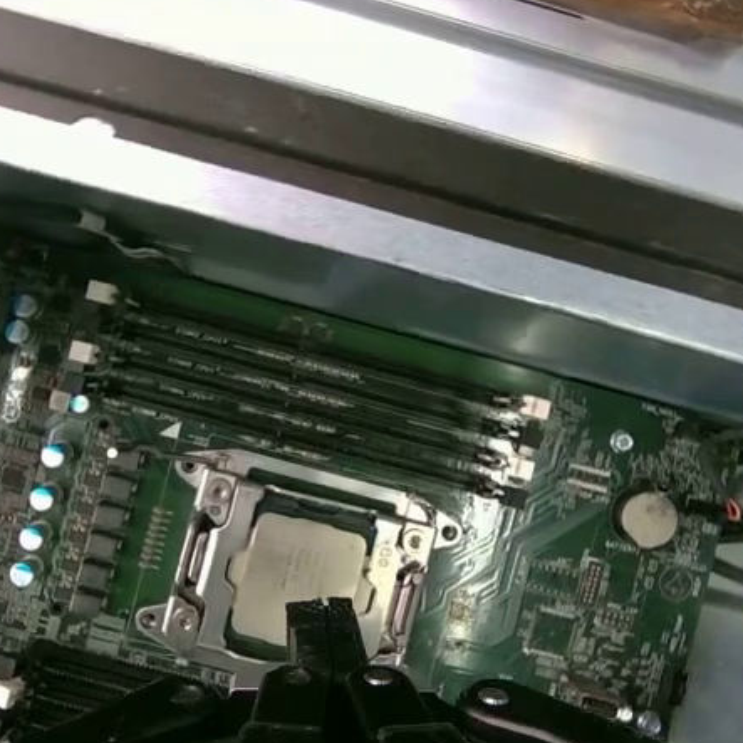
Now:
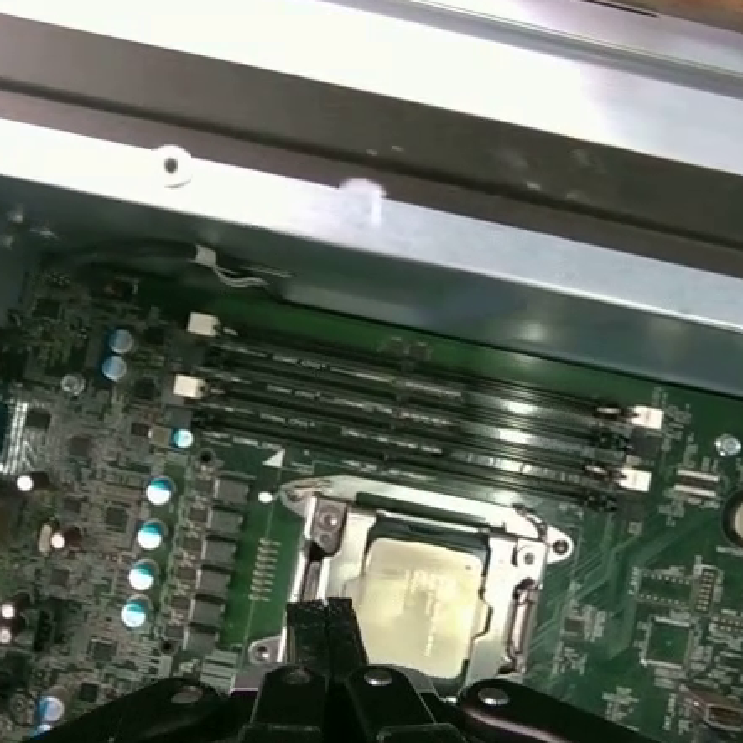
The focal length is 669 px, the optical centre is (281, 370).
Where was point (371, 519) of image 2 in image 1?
[260, 493]
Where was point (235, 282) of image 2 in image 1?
[133, 252]
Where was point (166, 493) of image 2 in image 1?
[60, 457]
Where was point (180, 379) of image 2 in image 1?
[75, 345]
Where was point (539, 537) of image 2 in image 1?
[427, 521]
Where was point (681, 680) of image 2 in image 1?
[562, 670]
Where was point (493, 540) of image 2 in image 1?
[380, 522]
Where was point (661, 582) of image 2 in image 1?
[548, 573]
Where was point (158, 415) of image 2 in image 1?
[59, 380]
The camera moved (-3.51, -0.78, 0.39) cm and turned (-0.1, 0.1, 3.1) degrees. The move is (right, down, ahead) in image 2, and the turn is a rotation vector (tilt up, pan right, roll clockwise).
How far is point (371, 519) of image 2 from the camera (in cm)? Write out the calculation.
Same point in image 1: (260, 493)
Lens distortion: small
Without the rotation = (260, 493) rotated by (0.1, -0.1, -3.1) degrees = (265, 493)
Parallax in x = 265 - 371 = -106 px
Pixels from centre = 265 - 281 = -16 px
Depth = (focal length · move right - pixels from centre · move ahead) / parallax = (669 · (-3.51) - (-16) · 0.39) / (-106) = (-2348.19 - (-6.24)) / (-106) = -2341.95 / (-106) = 22.1 cm
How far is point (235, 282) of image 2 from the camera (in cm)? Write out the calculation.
Same point in image 1: (133, 252)
Lens distortion: small
Without the rotation = (133, 252) rotated by (0.1, -0.1, -3.1) degrees = (126, 259)
Parallax in x = 126 - 235 = -109 px
Pixels from centre = 126 - 281 = -155 px
Depth = (focal length · move right - pixels from centre · move ahead) / parallax = (669 · (-3.51) - (-155) · 0.39) / (-109) = (-2348.19 - (-60.45)) / (-109) = -2287.74 / (-109) = 21.0 cm
